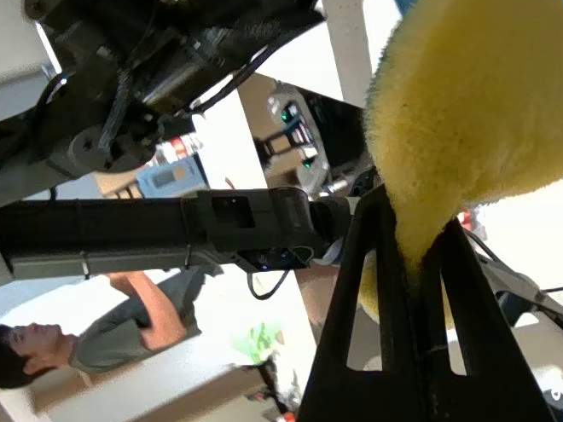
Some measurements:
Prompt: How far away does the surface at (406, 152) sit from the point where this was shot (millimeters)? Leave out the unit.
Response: 104

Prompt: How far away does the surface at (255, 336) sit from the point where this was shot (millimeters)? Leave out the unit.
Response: 1638

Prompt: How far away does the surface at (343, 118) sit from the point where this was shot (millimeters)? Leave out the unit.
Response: 2368

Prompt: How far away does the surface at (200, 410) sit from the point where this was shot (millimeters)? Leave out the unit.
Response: 3816

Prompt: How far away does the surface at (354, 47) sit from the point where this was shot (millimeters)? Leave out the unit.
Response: 584

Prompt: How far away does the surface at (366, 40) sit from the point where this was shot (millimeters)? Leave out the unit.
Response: 554

